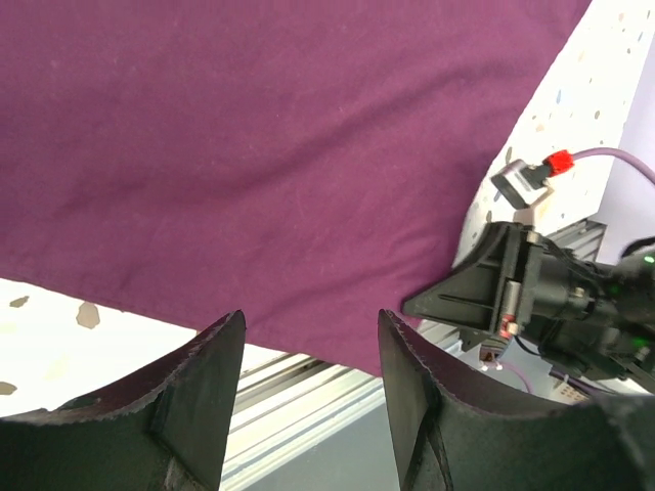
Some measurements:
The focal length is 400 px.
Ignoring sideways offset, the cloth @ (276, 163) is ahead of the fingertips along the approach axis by 136 mm.
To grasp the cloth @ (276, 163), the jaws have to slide left.
